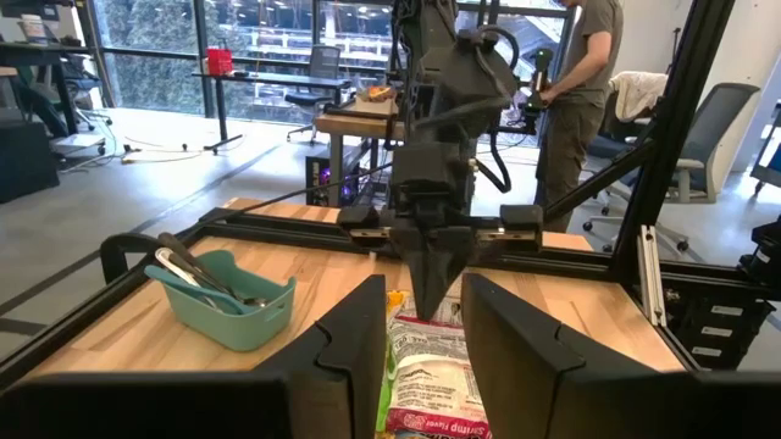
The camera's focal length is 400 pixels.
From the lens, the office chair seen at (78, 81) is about 424.5cm away.
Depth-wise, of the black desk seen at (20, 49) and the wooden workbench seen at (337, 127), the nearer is the wooden workbench.
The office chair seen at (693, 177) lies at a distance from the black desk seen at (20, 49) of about 489.9cm.
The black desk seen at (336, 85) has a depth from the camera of 403.2cm.
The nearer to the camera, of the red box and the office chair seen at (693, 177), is the office chair.
